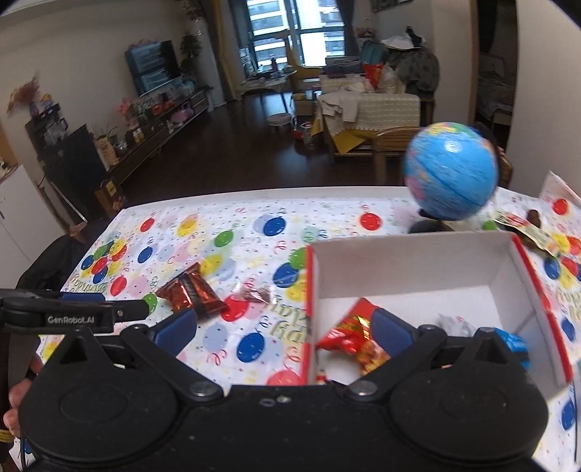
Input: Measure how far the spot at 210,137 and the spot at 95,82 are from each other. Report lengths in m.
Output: 1.7
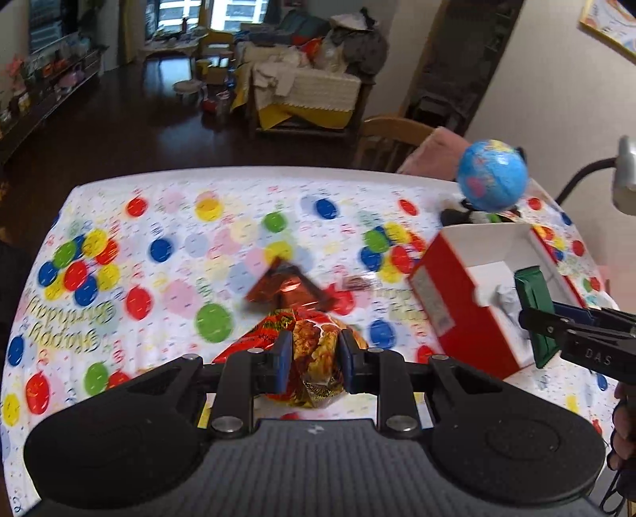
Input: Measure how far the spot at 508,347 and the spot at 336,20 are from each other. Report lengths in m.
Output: 2.2
